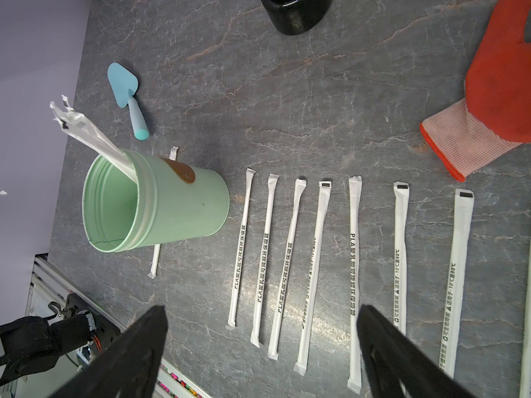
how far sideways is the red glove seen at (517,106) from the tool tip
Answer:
right: 238 mm
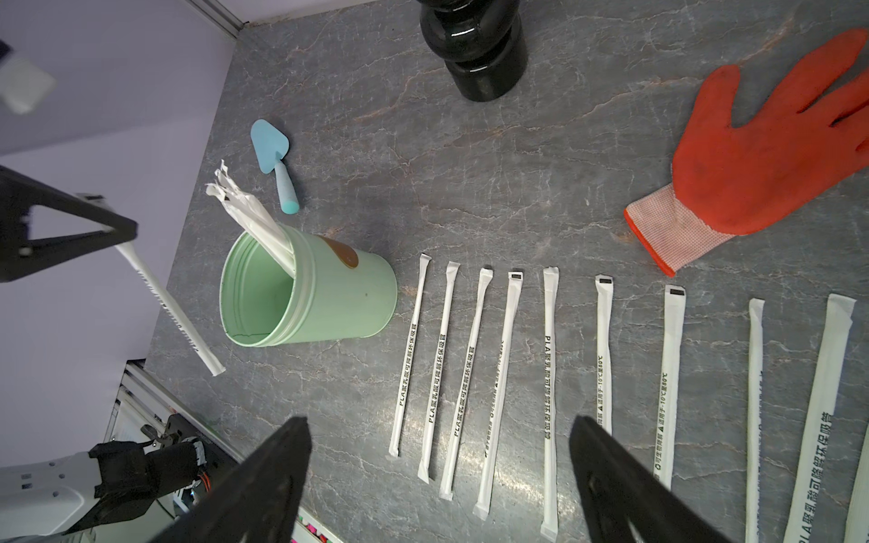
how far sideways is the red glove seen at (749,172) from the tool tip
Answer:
right: 254 mm
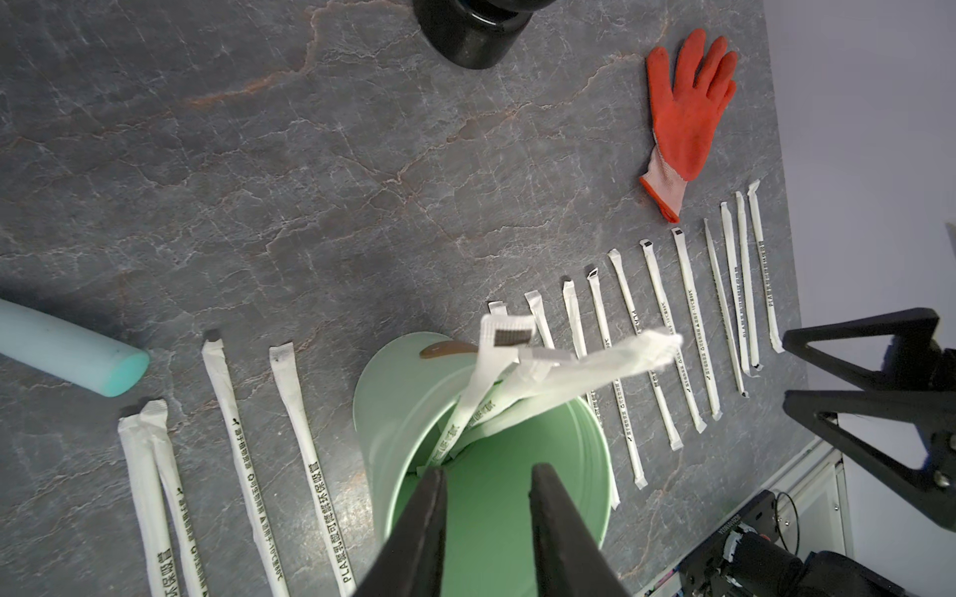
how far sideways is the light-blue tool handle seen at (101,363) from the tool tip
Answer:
left: 199 mm
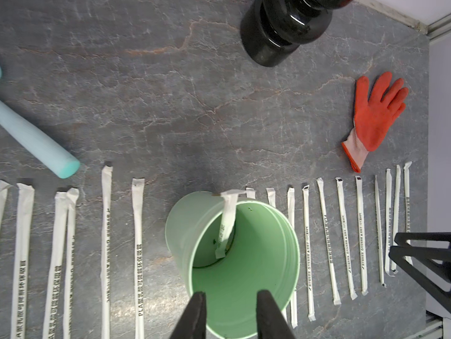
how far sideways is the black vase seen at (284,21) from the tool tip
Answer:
right: 72 mm
